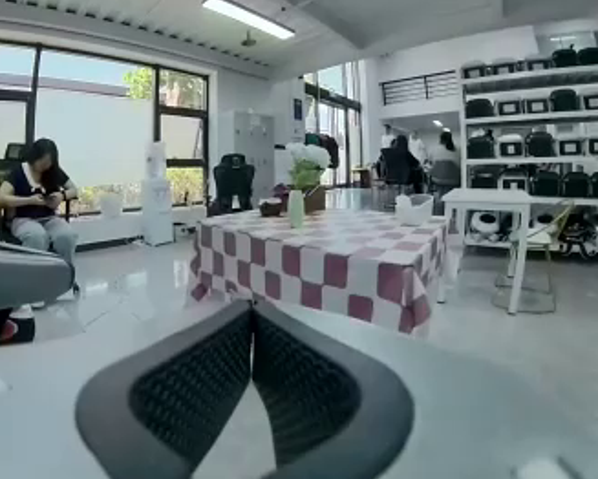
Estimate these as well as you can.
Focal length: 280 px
<question>From where the camera is, is point (x=105, y=4) the more distant one compared to the flowers at (x=309, y=158)? Return a boolean.</question>
<answer>true</answer>
<question>Distance, point (x=236, y=191) to point (x=105, y=4)?</question>
<answer>Roughly 2.70 meters in a straight line.</answer>
<question>Does point (x=63, y=331) appear deeper in the image than point (x=192, y=101)? Return a boolean.</question>
<answer>false</answer>
